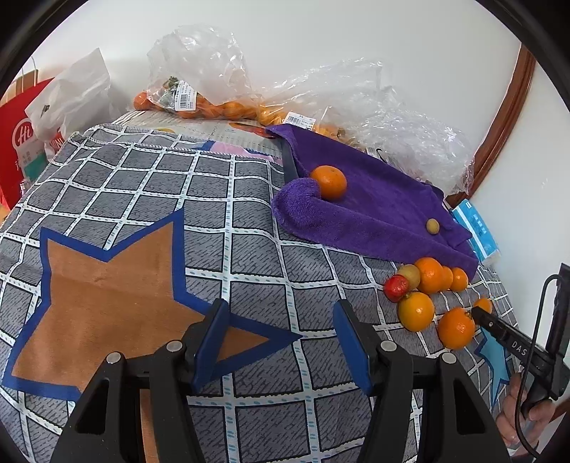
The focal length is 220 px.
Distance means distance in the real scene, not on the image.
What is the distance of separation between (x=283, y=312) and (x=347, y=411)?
0.241 ft

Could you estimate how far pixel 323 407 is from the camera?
9.4cm

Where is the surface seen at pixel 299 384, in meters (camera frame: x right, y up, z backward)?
(0.010, -0.073, -0.101)

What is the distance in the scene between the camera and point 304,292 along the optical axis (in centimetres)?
15.0

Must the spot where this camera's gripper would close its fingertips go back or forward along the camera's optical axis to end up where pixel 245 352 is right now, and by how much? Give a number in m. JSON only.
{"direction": "back", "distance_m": 0.025}

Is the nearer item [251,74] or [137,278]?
[137,278]

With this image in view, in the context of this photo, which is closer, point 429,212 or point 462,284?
point 462,284

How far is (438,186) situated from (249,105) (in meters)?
0.507

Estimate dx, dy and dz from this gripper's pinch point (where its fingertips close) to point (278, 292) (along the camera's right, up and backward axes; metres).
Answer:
(-0.001, 0.006, -0.008)

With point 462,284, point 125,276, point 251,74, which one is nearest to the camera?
point 125,276

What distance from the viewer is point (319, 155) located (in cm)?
30.8

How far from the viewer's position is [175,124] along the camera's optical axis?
0.852 feet

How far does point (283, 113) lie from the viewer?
0.352 metres

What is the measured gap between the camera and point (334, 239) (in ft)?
0.597

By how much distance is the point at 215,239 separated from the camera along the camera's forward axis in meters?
0.148

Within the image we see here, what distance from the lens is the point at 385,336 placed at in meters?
0.143

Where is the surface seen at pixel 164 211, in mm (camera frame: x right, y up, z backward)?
(-91, 29, -152)

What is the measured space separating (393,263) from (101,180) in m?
0.304

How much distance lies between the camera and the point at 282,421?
8.4 cm

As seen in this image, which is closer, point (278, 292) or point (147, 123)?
point (278, 292)

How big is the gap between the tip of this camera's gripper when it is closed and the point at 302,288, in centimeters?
2.7

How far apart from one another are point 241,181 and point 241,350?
0.507 ft

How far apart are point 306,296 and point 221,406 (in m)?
0.091

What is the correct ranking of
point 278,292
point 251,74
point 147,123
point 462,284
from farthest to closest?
point 251,74, point 147,123, point 462,284, point 278,292

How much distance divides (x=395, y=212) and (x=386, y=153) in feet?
0.520

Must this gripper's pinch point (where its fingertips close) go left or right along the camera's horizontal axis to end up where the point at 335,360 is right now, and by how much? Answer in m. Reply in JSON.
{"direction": "right", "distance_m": 0.034}

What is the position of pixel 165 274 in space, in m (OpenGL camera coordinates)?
(-0.069, -0.016, -0.118)
